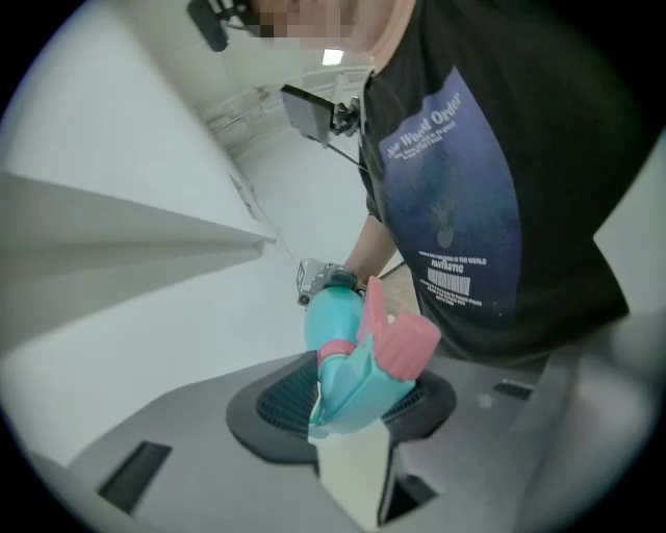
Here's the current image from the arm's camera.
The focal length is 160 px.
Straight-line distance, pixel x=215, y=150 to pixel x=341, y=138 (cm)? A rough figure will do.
202 centimeters.
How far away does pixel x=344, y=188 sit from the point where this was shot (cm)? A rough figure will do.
235 centimeters.
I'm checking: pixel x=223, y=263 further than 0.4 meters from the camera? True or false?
True.
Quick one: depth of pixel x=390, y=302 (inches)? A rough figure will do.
83 inches.
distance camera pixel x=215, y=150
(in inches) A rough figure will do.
43 inches.
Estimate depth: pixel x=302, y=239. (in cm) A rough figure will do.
225 centimeters.
